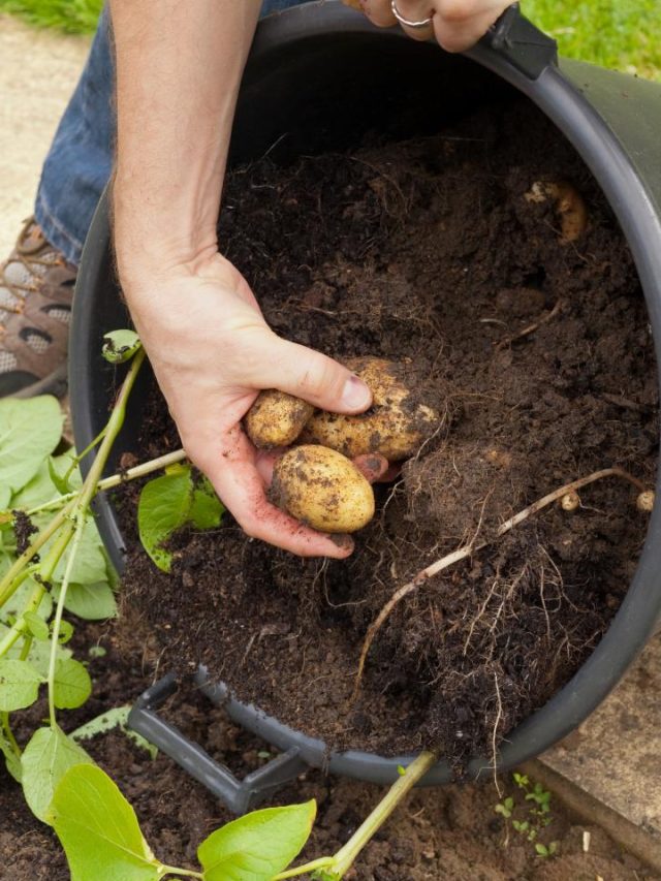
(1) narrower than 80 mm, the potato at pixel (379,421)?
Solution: yes
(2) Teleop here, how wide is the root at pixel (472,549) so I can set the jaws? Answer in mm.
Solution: 5
